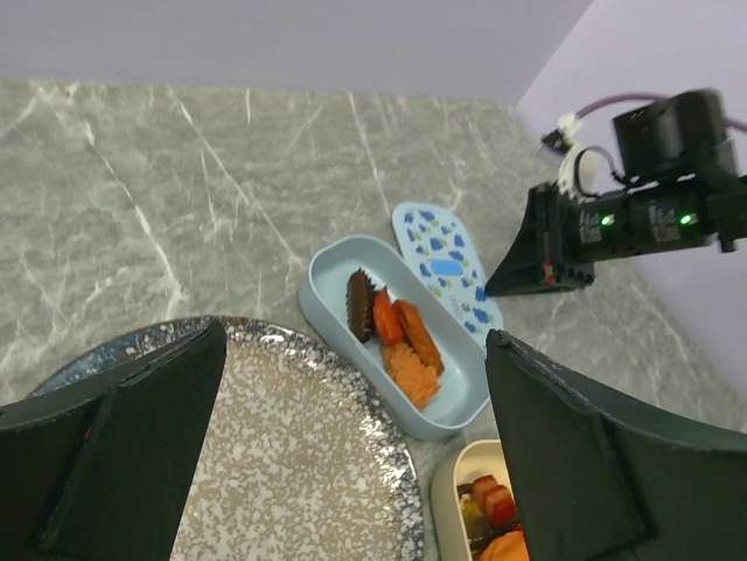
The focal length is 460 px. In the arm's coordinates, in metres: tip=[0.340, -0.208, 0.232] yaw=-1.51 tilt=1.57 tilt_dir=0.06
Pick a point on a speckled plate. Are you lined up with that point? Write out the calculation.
Speckled plate: pixel (305, 476)
Where the gripper would land if it went straight down: (238, 495)
Gap right in the image ≈ 0.043 m
Gap up in the image ≈ 0.018 m
Image right, in the arm's axes = (cos(yaw), sin(yaw)) = (cos(-1.51), sin(-1.51)) = (0.061, -0.998)
Image up, in the arm's axes = (-sin(yaw), cos(yaw)) = (0.998, 0.061)
Move = gap right × image right + gap up × image up = 0.043 × (0.061, -0.998) + 0.018 × (0.998, 0.061) = (0.021, -0.042) m
Goal = tip + move = (0.340, -0.208) + (0.021, -0.042) = (0.361, -0.250) m
Length of the move = √(0.021² + (-0.042)²) = 0.047 m
Lined up (within 0.02 m)? 0.047 ≥ 0.02, so no
